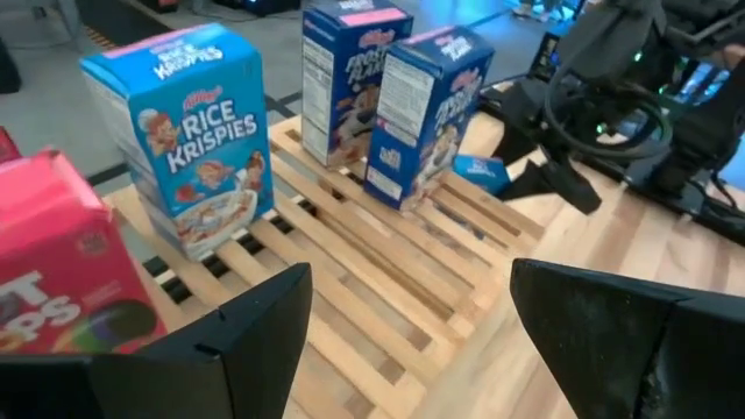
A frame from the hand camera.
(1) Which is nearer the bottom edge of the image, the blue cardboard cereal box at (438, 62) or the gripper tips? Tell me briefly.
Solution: The gripper tips are nearer the bottom of the image than the blue cardboard cereal box at (438, 62).
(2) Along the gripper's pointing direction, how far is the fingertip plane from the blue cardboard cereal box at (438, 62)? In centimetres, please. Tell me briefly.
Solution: Around 13.8 centimetres forward.
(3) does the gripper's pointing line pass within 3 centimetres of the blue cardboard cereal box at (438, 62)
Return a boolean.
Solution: false
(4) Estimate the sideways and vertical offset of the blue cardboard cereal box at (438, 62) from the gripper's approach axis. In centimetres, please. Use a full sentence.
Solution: It's 2.5 centimetres right and 6.3 centimetres up in the gripper's frame.
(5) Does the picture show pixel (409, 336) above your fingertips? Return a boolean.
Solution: False.
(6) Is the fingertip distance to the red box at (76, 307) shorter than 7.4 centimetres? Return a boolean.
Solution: false
